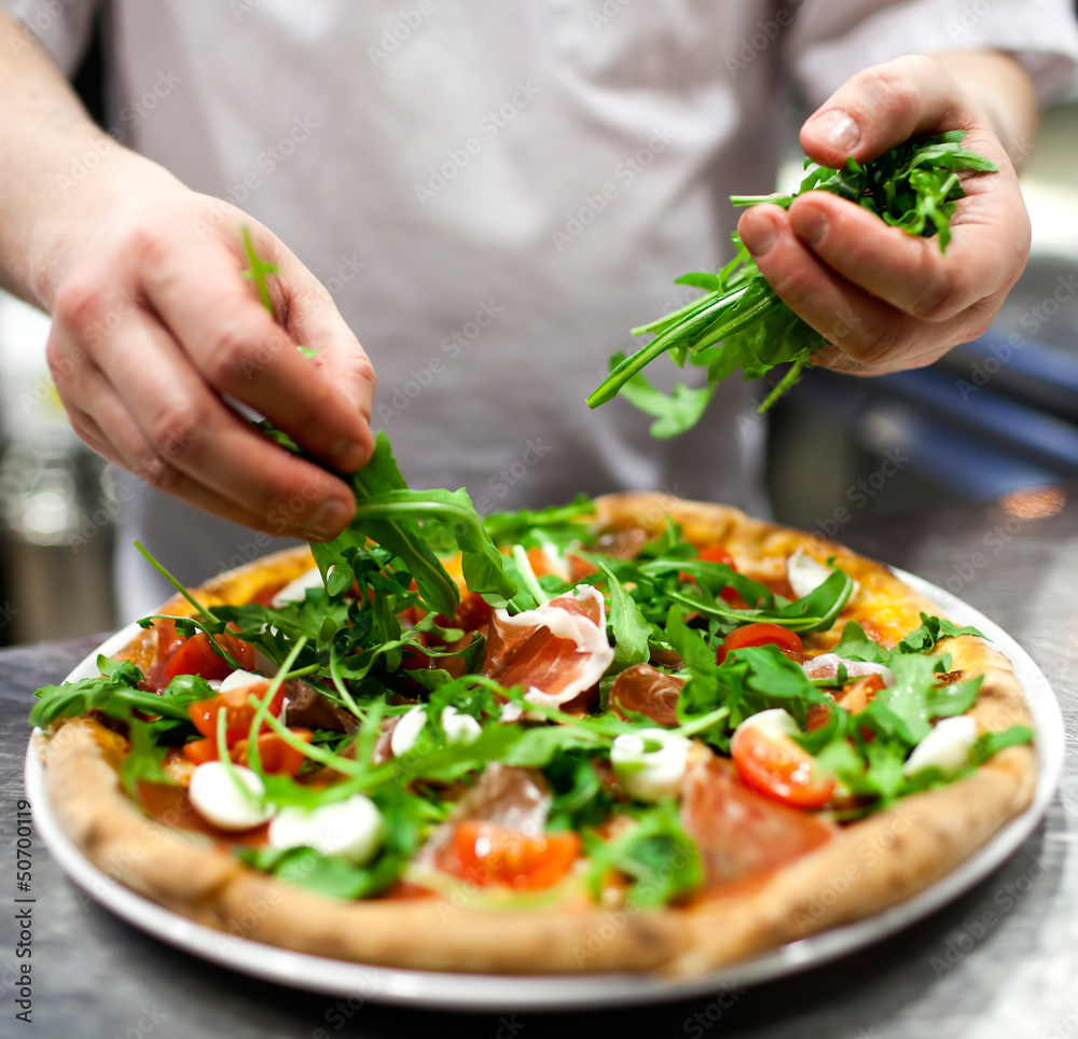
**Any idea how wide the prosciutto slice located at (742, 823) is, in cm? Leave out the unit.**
4.0

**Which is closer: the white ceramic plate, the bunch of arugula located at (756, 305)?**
white ceramic plate

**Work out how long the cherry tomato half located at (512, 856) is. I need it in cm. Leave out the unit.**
3.4

